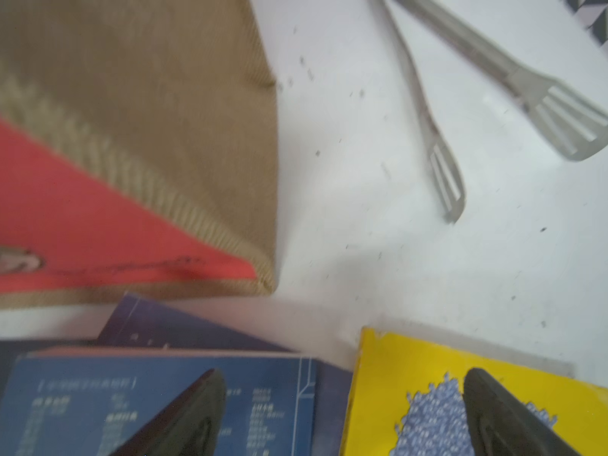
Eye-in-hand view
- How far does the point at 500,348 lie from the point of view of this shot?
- About 159 mm
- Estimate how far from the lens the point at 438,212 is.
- About 190 mm
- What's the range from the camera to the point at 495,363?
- About 135 mm
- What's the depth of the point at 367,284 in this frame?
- About 180 mm
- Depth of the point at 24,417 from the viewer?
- About 111 mm
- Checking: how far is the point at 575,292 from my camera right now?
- About 163 mm
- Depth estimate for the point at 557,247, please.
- About 174 mm
